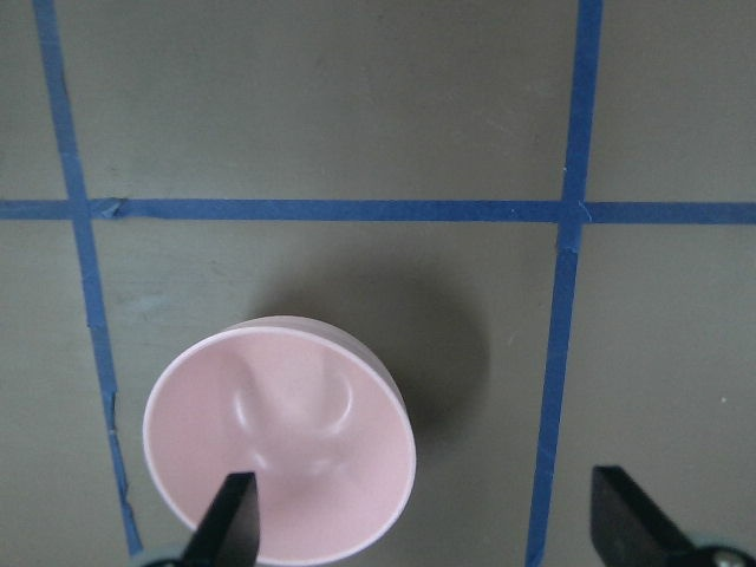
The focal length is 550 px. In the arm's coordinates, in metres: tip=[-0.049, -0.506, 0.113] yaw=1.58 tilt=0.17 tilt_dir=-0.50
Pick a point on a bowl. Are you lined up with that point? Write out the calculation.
Bowl: pixel (281, 398)
Spot straight below the gripper: (425, 343)
Error right in the picture: about -0.075 m
Error up in the picture: about -0.031 m
Picture right, in the arm's axes = (cos(yaw), sin(yaw)) = (cos(1.58), sin(1.58)) = (-0.009, 1.000)
Picture up, in the arm's axes = (-sin(yaw), cos(yaw)) = (-1.000, -0.009)
Move = error right * picture right + error up * picture up = -0.075 * (-0.009, 1.000) + (-0.031) * (-1.000, -0.009) = (0.032, -0.075) m
Goal = tip + move = (-0.049, -0.506) + (0.032, -0.075) = (-0.017, -0.581) m
Length of the move = sqrt(0.032^2 + (-0.075)^2) = 0.082 m
Lined up (within 0.02 m)? 0.082 >= 0.02, so no
